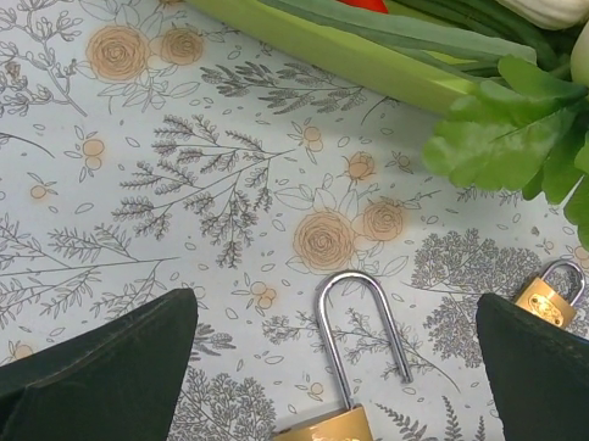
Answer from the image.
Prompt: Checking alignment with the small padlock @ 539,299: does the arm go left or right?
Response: right

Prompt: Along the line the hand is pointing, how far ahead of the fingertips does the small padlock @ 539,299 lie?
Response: roughly 8.9 cm

